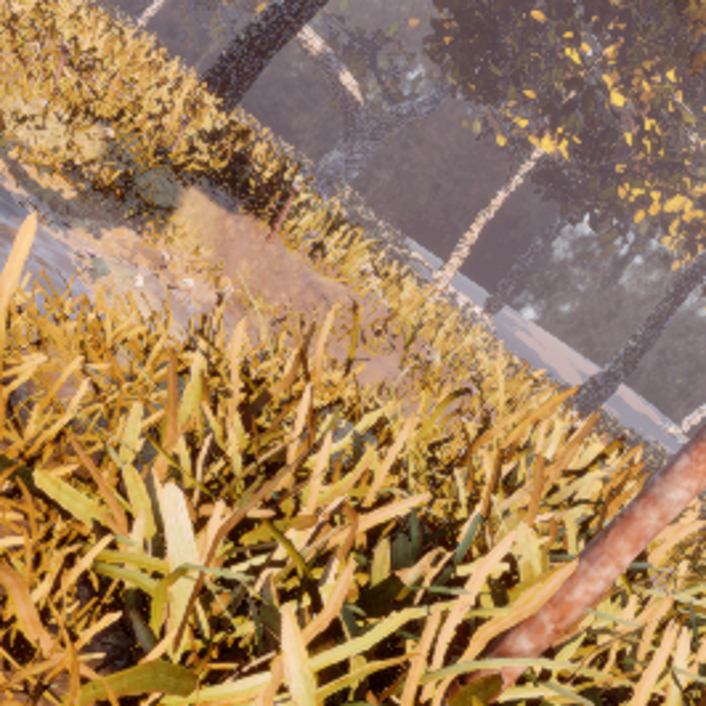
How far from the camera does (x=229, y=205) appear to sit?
15255mm

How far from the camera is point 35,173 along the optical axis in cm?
1313

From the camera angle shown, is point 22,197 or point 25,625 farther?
point 22,197

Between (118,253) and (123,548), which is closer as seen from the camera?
(123,548)

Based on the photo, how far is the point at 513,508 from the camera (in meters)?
5.22

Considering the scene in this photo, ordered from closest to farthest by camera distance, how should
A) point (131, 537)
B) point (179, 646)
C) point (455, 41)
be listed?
point (179, 646) < point (131, 537) < point (455, 41)

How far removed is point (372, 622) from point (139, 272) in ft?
31.2

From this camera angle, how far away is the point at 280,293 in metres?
14.9

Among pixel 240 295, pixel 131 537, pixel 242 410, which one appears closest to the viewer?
pixel 131 537

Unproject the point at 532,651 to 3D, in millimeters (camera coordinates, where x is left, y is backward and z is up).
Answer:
(-677, -3022, -1128)

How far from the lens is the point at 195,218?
1470 cm

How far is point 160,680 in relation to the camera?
235cm

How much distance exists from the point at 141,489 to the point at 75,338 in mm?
2041

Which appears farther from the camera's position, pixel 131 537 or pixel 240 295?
pixel 240 295

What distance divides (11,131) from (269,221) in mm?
4326

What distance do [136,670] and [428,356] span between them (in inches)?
452

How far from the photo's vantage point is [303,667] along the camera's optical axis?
2.60 m

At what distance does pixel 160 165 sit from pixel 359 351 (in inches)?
167

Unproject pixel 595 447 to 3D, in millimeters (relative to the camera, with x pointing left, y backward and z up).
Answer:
(-1974, -6821, -796)

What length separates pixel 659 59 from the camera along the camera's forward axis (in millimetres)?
45533

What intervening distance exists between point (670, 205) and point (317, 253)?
38.2 metres

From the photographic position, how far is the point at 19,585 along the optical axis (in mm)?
2516

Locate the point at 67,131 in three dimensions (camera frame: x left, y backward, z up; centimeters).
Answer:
(418, -1368, 307)
